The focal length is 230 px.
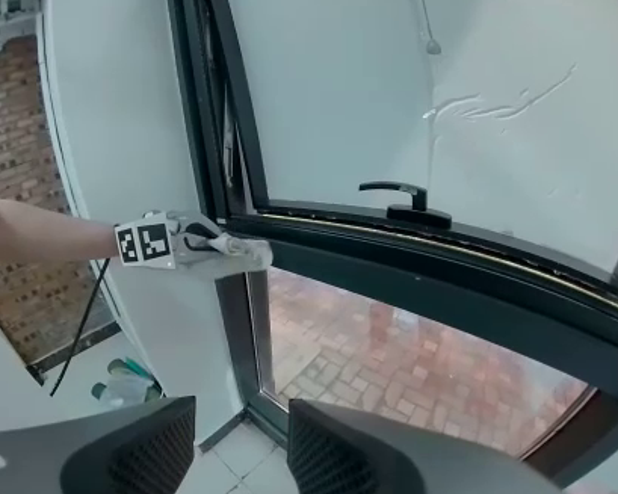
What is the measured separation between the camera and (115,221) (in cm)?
34.7

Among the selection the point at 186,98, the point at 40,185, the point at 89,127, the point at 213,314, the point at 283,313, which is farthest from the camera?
the point at 283,313

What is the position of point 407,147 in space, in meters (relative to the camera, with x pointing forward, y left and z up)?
(0.384, -0.167, 0.167)

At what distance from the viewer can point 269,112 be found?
0.485m

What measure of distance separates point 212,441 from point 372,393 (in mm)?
848

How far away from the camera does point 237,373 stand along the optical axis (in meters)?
0.724

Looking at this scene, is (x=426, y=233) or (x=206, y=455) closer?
(x=426, y=233)

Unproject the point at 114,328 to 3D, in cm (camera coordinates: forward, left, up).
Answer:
(120.8, 141.9, -56.9)

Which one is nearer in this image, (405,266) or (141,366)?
(405,266)

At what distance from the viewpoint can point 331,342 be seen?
56.16 inches

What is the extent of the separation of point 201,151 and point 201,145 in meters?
0.013

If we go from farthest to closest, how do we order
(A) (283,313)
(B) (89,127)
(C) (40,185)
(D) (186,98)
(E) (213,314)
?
(A) (283,313)
(C) (40,185)
(E) (213,314)
(D) (186,98)
(B) (89,127)

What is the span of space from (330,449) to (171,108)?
58.6 cm

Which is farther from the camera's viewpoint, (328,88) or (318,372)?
(318,372)

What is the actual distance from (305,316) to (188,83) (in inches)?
60.73

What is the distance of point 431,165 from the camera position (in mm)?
375

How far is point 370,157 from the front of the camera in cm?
42.3

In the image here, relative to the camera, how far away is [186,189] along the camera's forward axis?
473 millimetres

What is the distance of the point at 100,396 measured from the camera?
671 millimetres

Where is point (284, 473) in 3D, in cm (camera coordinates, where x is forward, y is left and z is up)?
(62.6, 3.4, -86.0)

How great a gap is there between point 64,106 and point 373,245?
22.27 inches

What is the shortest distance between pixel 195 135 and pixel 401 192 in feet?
1.374

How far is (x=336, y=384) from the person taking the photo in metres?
1.136
